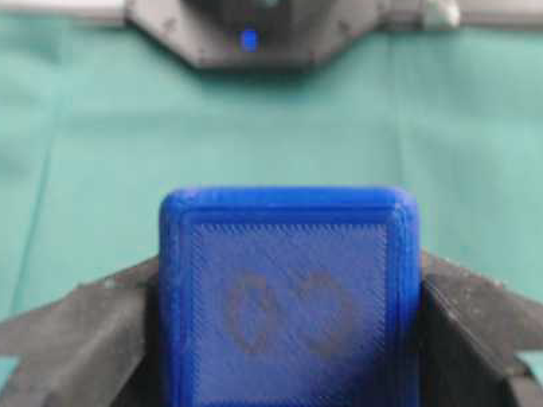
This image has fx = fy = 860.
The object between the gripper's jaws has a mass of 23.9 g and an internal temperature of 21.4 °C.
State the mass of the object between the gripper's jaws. The object between the gripper's jaws has a mass of 23.9 g.
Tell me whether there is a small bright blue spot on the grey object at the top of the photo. Yes, there is a small bright blue spot on the grey object at the top.
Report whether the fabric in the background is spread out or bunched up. The fabric is spread out, with a few faint creases.
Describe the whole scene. A blue block with a ridged front face sits between the dark jaws of a gripper in the foreground. Behind it is a surface covered with teal fabric, and a blurry grey object with angled corners is at the top.
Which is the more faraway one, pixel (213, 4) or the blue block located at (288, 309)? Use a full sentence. Measured from the camera, the farther of pixel (213, 4) and the blue block located at (288, 309) is pixel (213, 4).
